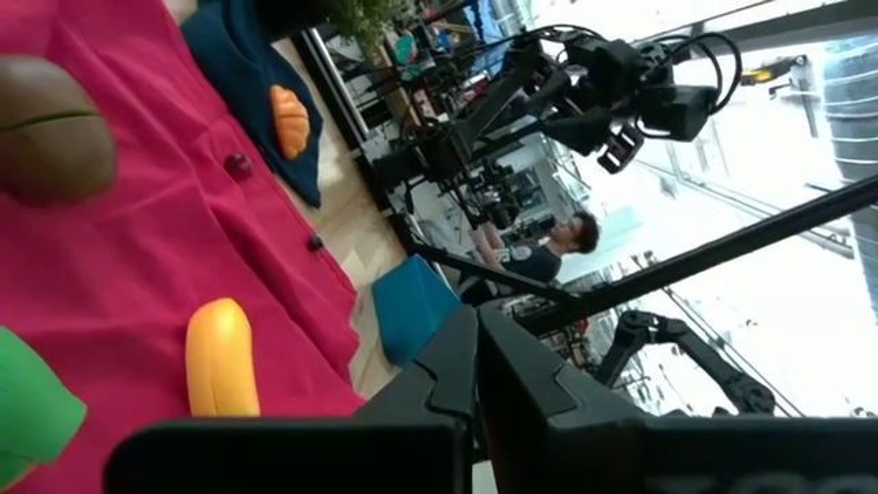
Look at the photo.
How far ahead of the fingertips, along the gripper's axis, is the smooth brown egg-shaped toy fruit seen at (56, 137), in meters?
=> 0.094 meters
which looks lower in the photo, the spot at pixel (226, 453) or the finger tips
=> the spot at pixel (226, 453)
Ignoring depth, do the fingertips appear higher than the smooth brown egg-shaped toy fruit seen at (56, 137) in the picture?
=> no
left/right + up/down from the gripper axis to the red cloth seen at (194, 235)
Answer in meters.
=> left: 0.170 meters, down: 0.032 meters
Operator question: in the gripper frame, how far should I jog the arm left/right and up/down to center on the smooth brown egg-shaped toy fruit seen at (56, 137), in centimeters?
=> left: 17.4 centimeters, up: 3.7 centimeters
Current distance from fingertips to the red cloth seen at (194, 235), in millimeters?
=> 245 millimeters
